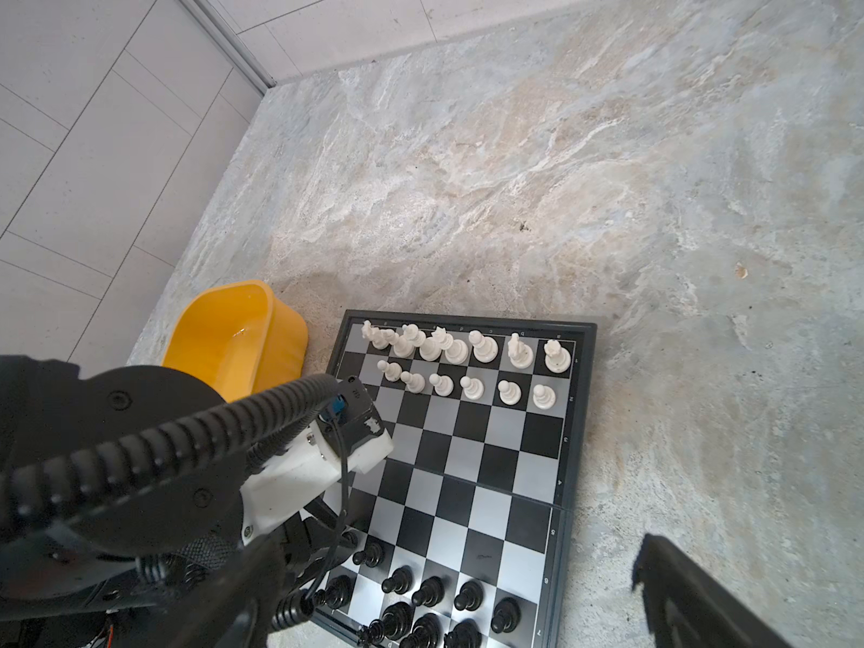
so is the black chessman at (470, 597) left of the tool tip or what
No
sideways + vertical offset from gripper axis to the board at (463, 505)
Right 7 mm / down 129 mm
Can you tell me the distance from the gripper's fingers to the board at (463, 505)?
183 mm
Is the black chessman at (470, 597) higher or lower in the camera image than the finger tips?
Lower
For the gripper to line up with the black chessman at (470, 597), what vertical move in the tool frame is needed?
Down 159 mm
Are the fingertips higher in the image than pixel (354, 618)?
Yes
